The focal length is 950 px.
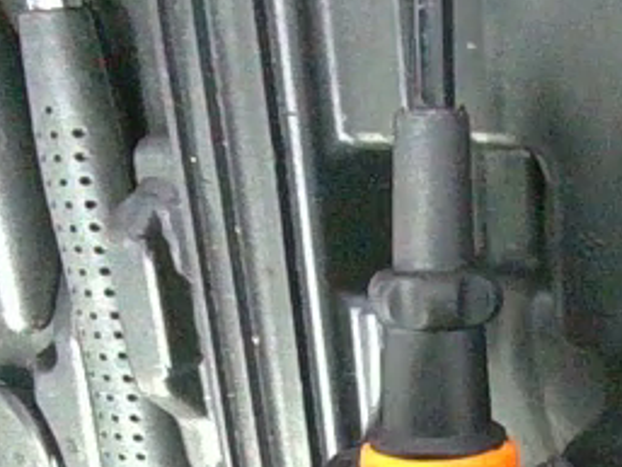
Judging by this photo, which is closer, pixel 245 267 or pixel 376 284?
pixel 376 284

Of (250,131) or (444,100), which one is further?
(250,131)

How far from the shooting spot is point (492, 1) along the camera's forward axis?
120 mm

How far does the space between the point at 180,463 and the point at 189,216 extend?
0.265ft

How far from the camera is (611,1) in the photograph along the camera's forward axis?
11.0 centimetres

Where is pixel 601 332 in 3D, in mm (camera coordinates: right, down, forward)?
(38, 13, 120)

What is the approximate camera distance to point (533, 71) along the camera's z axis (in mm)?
117

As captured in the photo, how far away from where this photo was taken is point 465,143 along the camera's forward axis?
121 millimetres

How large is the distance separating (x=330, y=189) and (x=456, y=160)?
1.27 inches

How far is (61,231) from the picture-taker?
0.216 meters

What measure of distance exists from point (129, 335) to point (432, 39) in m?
0.108

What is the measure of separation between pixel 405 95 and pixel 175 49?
46mm

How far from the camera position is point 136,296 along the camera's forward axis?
19.8 centimetres

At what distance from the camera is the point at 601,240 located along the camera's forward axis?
11.6 centimetres

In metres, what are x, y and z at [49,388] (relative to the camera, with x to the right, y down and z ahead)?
(-0.065, 0.039, 0.246)

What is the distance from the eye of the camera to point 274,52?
0.146 m

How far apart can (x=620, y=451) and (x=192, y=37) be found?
0.091 m

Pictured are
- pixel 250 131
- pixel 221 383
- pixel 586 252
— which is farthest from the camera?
pixel 221 383

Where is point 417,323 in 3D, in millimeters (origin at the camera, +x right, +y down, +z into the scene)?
(13, 11, 117)

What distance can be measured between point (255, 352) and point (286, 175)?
0.035m

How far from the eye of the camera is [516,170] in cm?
12.8

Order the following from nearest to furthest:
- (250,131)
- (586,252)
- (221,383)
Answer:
(586,252) < (250,131) < (221,383)

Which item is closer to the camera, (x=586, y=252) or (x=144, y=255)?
(x=586, y=252)
